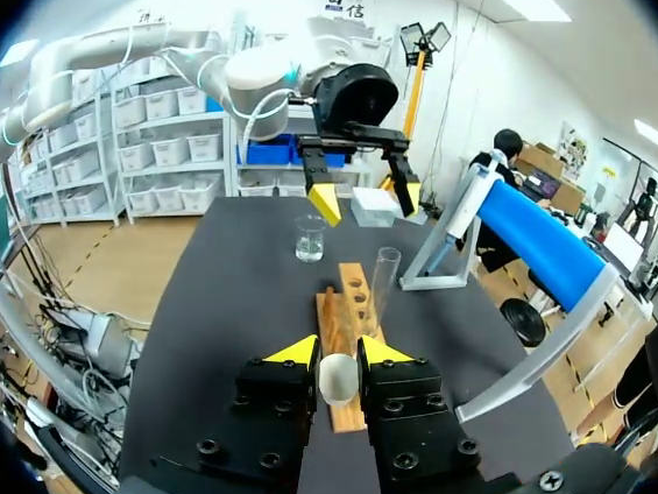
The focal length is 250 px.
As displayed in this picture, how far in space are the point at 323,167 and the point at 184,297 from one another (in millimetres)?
357

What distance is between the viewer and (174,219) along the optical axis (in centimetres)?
199.7

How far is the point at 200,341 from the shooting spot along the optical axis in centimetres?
33.0

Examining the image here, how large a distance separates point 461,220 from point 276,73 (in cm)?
35.8

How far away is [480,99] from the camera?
204.7cm

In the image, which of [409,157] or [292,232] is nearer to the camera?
[292,232]

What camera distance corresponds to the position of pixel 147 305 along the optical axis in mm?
1203

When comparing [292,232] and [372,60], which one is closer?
[292,232]

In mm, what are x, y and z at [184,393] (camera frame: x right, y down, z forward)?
(-204, 202, 254)

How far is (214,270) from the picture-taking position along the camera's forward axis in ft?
1.53

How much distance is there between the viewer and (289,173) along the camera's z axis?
2116mm

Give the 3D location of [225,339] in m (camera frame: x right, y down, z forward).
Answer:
(-0.164, 0.144, 0.343)

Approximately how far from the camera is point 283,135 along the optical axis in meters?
2.13

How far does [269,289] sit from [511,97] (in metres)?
3.44

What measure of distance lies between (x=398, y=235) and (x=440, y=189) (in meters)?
2.41

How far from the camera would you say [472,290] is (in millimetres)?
483

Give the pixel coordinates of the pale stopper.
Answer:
[338, 376]

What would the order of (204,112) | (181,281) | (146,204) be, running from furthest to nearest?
(146,204)
(204,112)
(181,281)
